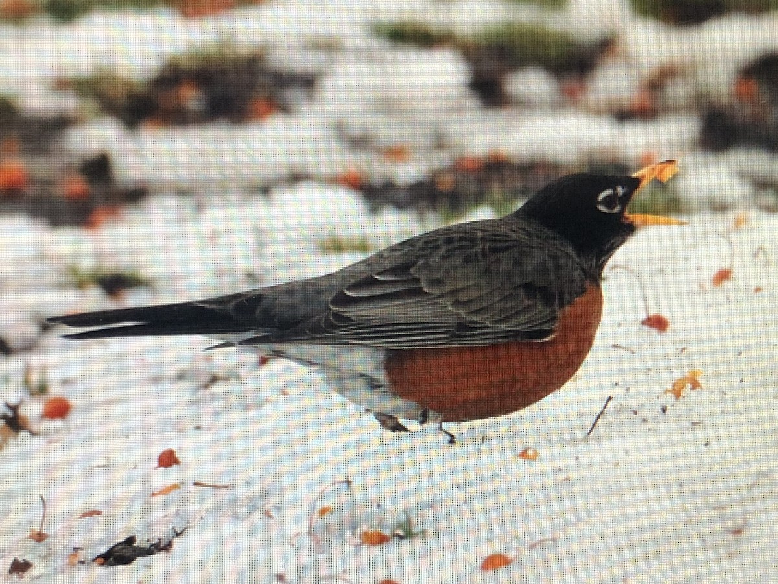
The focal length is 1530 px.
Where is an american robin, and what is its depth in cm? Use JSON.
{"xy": [436, 306], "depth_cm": 59.8}
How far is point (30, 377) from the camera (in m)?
0.709
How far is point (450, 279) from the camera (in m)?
0.609
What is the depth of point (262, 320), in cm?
58.6
